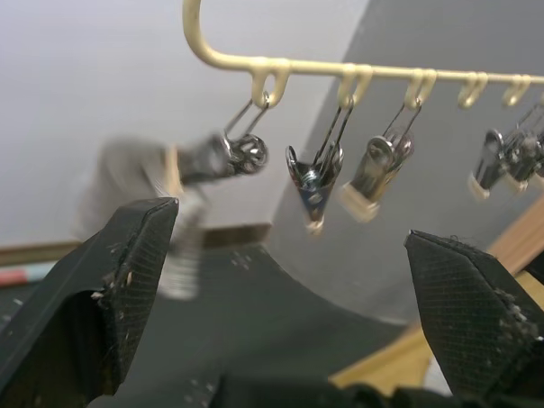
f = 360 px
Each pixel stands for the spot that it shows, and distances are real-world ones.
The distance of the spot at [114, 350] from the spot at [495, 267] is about 83 mm.
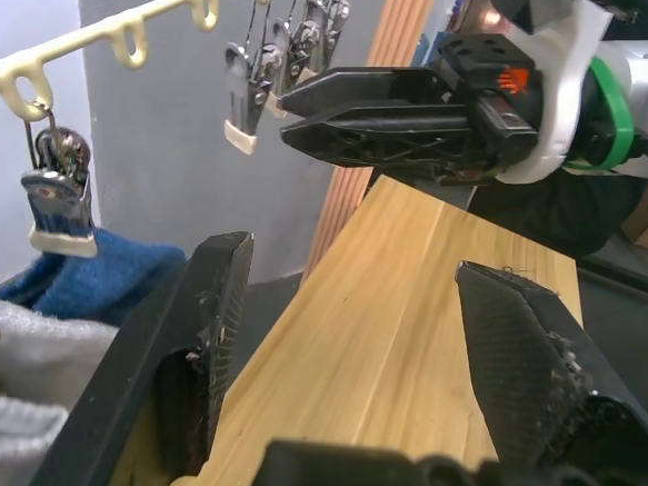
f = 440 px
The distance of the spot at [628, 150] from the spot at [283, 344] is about 300 mm.
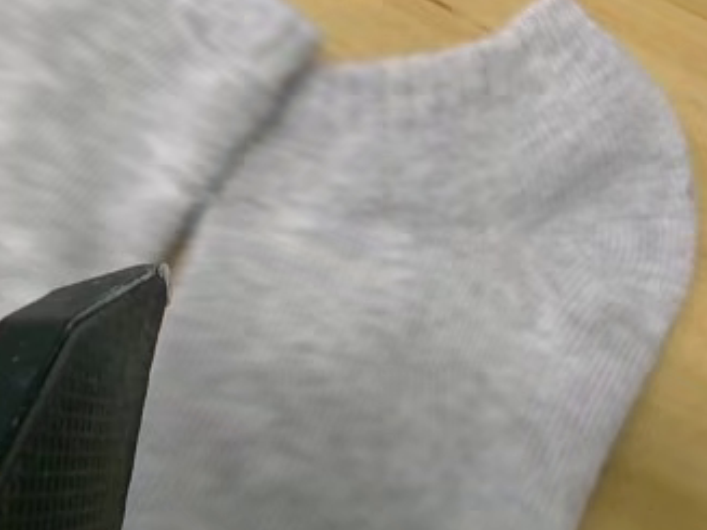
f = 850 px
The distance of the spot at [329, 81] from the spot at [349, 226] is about 29 mm.
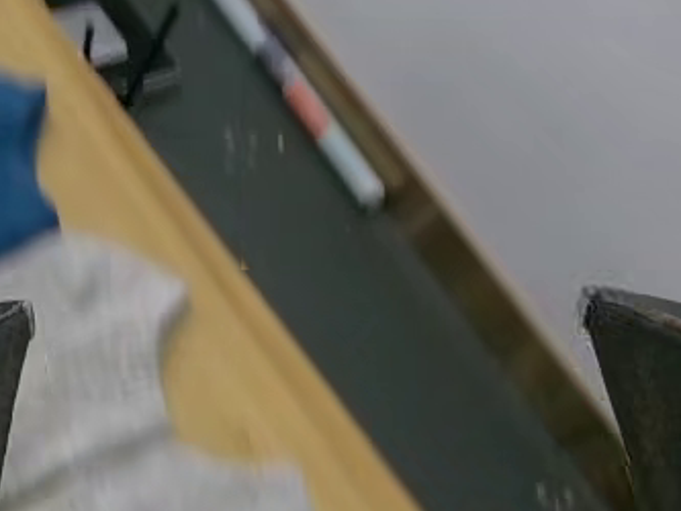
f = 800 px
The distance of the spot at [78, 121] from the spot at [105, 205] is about 47 mm.
